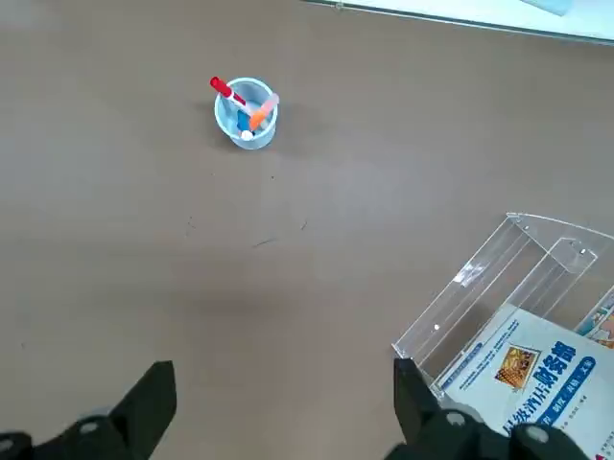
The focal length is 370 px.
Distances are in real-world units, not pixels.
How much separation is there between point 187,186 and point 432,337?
501 mm

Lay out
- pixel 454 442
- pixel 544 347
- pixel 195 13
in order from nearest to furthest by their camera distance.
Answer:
pixel 454 442 < pixel 544 347 < pixel 195 13

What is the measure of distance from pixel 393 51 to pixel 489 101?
188 millimetres

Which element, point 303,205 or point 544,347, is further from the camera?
point 303,205

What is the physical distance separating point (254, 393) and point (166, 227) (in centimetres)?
32.7

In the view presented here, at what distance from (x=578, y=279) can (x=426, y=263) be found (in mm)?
278

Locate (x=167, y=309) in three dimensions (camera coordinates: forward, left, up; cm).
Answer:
(63.8, 24.3, -13.4)

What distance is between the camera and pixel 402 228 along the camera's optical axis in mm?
646

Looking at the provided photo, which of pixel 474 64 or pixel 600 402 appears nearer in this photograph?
pixel 600 402

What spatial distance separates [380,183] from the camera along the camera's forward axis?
2.104 feet

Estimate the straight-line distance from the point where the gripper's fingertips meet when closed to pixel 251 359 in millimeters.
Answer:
528

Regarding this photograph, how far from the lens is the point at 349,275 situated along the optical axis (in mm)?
647

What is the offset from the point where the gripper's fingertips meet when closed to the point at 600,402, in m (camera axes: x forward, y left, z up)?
(0.249, -0.328, -0.132)

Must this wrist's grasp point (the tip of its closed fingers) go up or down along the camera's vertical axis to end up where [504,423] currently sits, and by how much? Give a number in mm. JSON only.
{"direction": "down", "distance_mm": 185}

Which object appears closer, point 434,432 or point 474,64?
point 434,432

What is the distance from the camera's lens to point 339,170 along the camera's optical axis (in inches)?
25.11

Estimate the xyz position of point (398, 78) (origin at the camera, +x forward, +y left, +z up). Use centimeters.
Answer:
(63.4, -15.5, 26.4)

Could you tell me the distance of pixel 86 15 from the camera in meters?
0.610

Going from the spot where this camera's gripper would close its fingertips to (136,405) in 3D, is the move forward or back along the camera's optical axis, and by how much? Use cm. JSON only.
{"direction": "back", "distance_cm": 4.5}

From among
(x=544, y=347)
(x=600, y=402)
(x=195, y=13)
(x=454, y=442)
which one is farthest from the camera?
(x=195, y=13)

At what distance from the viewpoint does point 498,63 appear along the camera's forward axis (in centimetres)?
63.9

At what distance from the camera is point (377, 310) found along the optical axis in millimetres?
651

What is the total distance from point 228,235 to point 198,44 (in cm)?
32.5

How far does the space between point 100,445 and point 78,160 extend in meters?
0.652

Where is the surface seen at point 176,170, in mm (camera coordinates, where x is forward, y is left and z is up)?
(628, 224, 104)

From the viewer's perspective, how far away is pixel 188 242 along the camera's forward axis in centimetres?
63.4

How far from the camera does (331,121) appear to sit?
2.078 feet
